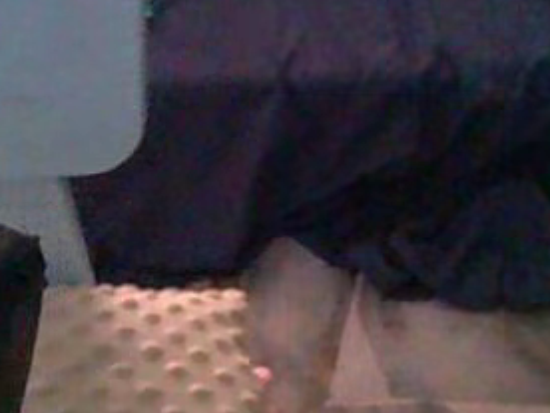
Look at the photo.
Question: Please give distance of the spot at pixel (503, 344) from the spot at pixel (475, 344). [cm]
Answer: 3.1 centimetres

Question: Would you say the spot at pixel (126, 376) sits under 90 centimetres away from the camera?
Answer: yes

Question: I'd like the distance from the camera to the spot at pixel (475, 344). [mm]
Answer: 901 millimetres

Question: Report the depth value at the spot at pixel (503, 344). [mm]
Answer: 901 millimetres

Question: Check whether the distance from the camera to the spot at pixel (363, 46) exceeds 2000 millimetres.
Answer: no

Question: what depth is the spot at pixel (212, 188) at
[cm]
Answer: 89.7 centimetres

